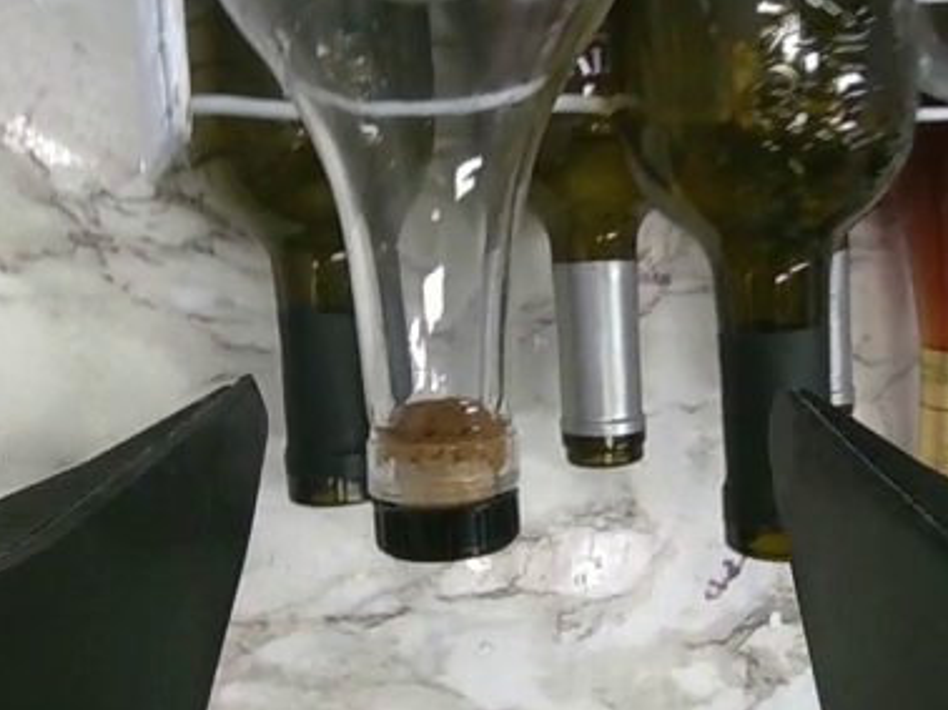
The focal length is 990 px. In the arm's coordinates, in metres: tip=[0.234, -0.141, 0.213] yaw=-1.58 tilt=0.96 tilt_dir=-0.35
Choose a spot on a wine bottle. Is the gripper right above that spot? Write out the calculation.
Wine bottle: pixel (259, 161)
Going straight down, the gripper lands at: (429, 386)
Offset right in the image ≈ -0.016 m
Offset up in the image ≈ 0.054 m
Image right, in the arm's axes = (cos(yaw), sin(yaw)) = (cos(-1.58), sin(-1.58)) = (-0.009, -1.000)
Image up, in the arm's axes = (-sin(yaw), cos(yaw)) = (1.000, -0.009)
Move = offset right * image right + offset up * image up = -0.016 * (-0.009, -1.000) + 0.054 * (1.000, -0.009) = (0.054, 0.016) m
Goal = tip + move = (0.234, -0.141) + (0.054, 0.016) = (0.288, -0.125) m
Distance to move = sqrt(0.054^2 + 0.016^2) = 0.056 m
Lined up (within 0.02 m)? 0.056 >= 0.02, so no
